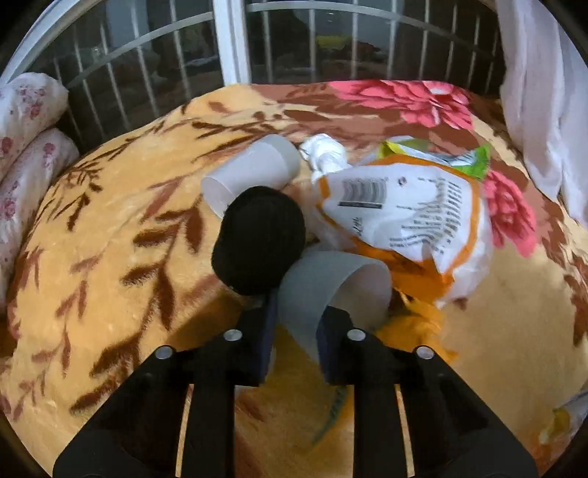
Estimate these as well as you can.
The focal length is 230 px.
Can you tell if the spot at (278,393) is more than 200 millimeters away from the camera?
Options: No | Yes
No
Okay, how far behind the spot at (481,198) does the spot at (264,155) sit?
Options: 82 millimeters | 140 millimeters
82 millimeters
Which of the spot at (129,359) and the spot at (137,238) is at the greater distance from the camera?
Options: the spot at (129,359) | the spot at (137,238)
the spot at (137,238)
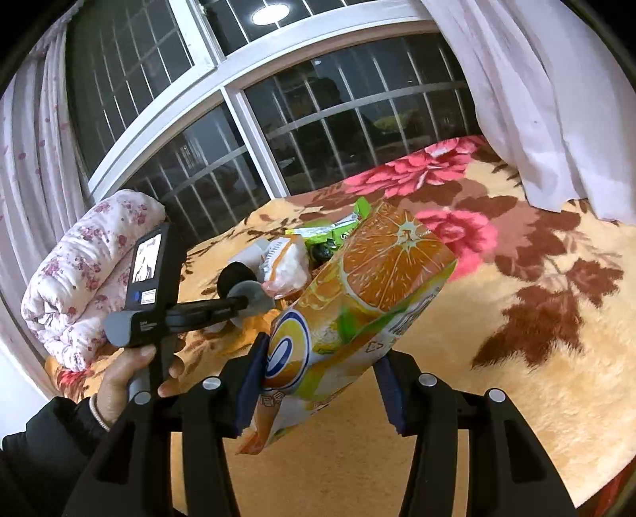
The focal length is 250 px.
Can you tell if the spot at (420,280) is more than 58 millimeters away from the camera?
Options: No | Yes
Yes
Okay, how far behind the spot at (265,277) does the spot at (361,96) sit?
Options: 296 millimeters | 535 millimeters
296 millimeters
Which of the spot at (260,162) and the spot at (287,481) is at the greater distance from the camera?
Options: the spot at (287,481) | the spot at (260,162)
the spot at (260,162)
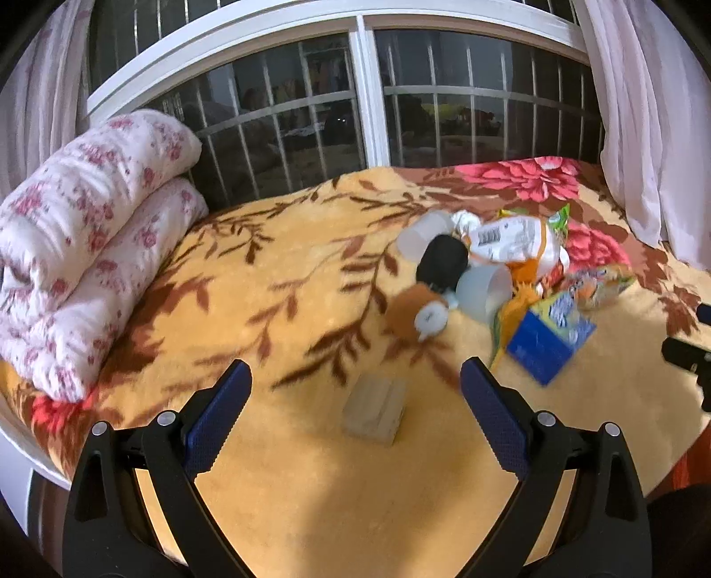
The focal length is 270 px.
Can you tell if the spot at (418,417) is more than 98 millimeters away from the camera?
Options: Yes | No
Yes
Okay, how far behind the spot at (395,86) does the spot at (204,196) sit?
Options: 292 millimeters | 186 millimeters
186 millimeters
